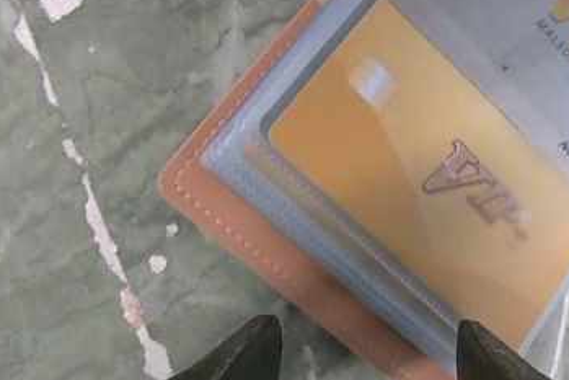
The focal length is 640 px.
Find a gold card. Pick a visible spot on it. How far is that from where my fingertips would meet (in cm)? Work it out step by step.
Where the fingertips would meet: pixel (378, 334), depth ≈ 14.9 cm
Gold card: pixel (392, 131), depth ≈ 14.5 cm
Forward = object depth - fingertip depth = 14.5 - 14.9 = -0.4 cm
Right of the fingertips ≈ 0.3 cm
Down from the fingertips ≈ -4.6 cm
Distance = sqrt(forward^2 + right^2 + down^2) = sqrt((-0.4)^2 + 0.3^2 + (-4.6)^2) = 4.6 cm
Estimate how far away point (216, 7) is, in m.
0.14
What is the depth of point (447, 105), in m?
0.15
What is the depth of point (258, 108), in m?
0.13
